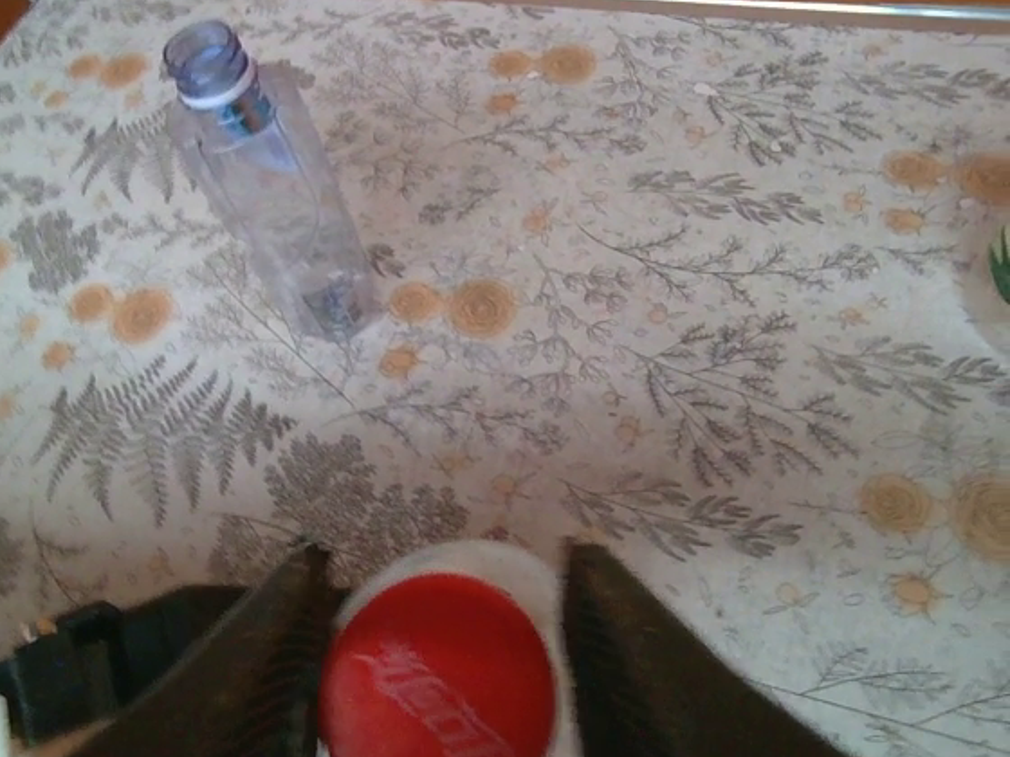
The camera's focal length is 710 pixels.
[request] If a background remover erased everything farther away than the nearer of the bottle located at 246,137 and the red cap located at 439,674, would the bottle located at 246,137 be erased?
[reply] Yes.
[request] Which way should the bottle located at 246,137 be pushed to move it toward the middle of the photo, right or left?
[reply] Right.
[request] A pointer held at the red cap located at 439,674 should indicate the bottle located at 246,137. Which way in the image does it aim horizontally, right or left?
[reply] Left.
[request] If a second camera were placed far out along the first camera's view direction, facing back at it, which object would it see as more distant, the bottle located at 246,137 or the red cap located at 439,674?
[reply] The red cap.
